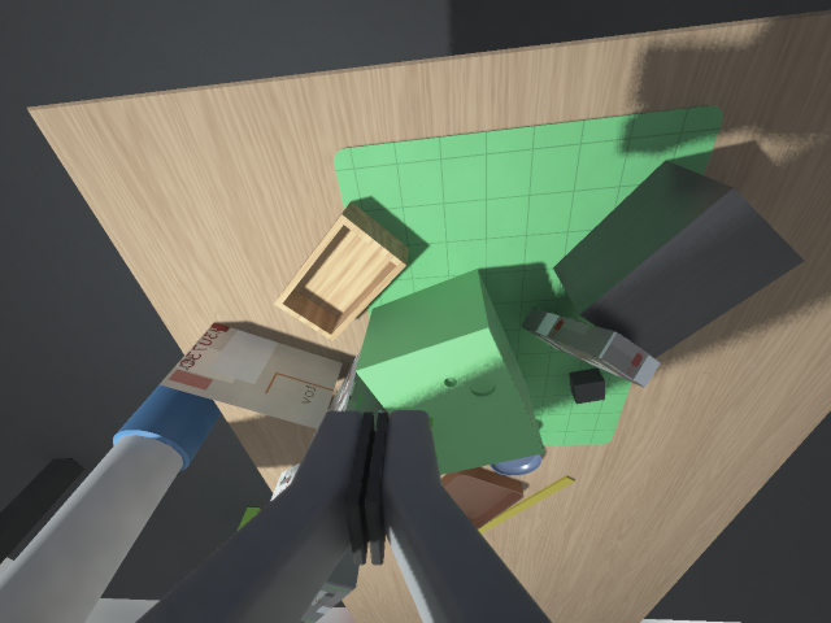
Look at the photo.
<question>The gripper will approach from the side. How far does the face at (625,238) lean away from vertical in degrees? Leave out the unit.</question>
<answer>0</answer>
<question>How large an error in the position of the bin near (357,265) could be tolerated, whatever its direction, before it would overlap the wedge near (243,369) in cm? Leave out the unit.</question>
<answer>5.3</answer>
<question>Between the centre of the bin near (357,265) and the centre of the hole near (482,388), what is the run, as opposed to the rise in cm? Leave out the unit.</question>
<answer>12.1</answer>
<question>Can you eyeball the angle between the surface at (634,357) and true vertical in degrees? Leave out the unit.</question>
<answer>60</answer>
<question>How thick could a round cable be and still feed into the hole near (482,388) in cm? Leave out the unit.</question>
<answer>1.8</answer>
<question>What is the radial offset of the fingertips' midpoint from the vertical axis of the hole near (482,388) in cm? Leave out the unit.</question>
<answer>12.4</answer>
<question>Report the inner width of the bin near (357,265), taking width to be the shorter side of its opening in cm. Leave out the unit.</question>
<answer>4.6</answer>
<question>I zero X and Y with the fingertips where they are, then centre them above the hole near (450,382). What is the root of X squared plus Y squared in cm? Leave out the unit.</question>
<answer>11.2</answer>
